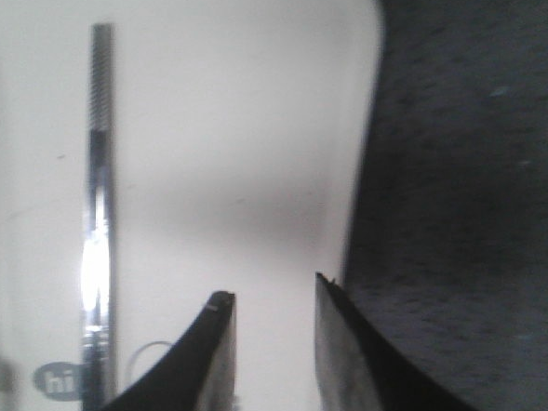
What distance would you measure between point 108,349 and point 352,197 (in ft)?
0.404

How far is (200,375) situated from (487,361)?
0.166 metres

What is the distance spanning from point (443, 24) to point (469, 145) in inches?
1.92

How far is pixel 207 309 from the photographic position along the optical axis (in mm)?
101

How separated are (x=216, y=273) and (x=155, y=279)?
2.6cm

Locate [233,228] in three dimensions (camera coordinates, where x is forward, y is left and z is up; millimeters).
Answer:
(192, 17, -10)

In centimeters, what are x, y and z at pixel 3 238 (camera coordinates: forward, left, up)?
(19.4, 11.4, -1.4)

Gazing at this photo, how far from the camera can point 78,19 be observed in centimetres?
17.9

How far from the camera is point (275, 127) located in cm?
18.5

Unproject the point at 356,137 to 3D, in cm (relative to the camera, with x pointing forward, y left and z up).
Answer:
(17.7, -3.2, 2.6)

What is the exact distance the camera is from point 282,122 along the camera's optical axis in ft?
0.607

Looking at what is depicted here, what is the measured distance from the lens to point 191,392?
0.072 metres

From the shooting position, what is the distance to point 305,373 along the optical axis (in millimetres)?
201

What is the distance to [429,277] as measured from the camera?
0.641ft

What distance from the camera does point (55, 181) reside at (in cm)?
19.0

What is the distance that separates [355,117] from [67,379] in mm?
166

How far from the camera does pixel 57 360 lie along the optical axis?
7.93 inches

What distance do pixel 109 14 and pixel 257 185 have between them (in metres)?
0.088
